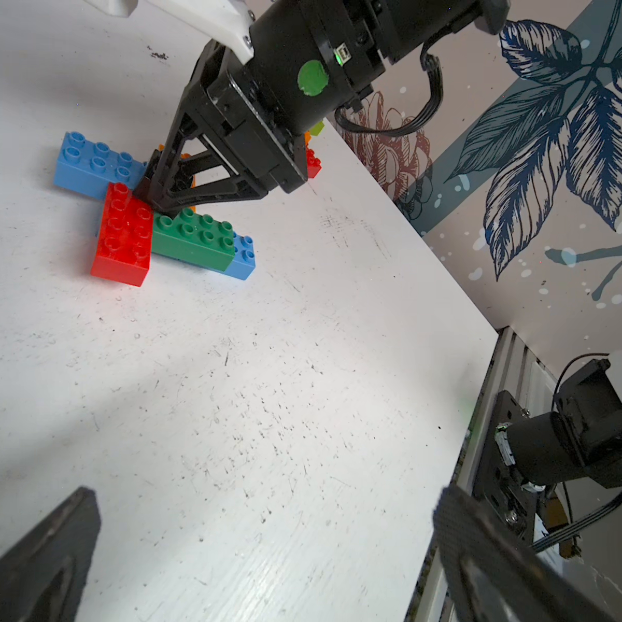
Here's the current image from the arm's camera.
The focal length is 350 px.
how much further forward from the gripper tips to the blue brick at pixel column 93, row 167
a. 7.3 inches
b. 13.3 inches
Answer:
a
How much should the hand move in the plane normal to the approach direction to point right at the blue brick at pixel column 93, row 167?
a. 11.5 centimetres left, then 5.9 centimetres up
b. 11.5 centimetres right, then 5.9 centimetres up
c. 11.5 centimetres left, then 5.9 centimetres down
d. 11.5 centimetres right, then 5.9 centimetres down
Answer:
a
